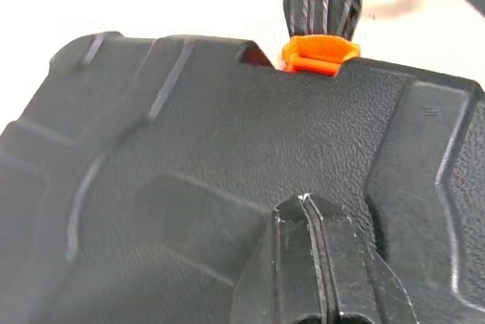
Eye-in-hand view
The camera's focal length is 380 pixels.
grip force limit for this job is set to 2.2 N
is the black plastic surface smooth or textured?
it's textured, with a pebbly grain and some molded ridges.

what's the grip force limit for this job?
2.2 N

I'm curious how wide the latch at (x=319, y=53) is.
0.013 m.

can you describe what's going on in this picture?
a big black textured plastic surface, which looks like a hard case, fills most of the view against a pale background. there's a bright orange piece at its top edge with a dark ridged gripper finger right by it. another dark, scuffed finger pokes up from the bottom.

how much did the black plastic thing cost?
can't tell from the photo

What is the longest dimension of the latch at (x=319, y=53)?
0.026 m.

